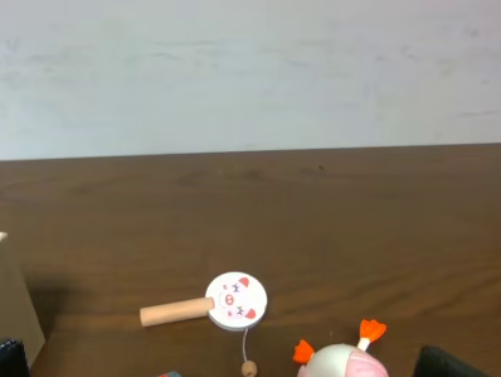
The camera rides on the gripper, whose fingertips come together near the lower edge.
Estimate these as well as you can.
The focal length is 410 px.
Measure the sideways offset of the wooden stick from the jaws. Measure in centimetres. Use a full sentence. The horizontal offset in the image from the tool tip to the wooden stick is 2.2 centimeters to the left.
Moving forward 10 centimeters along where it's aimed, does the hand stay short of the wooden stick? Yes.
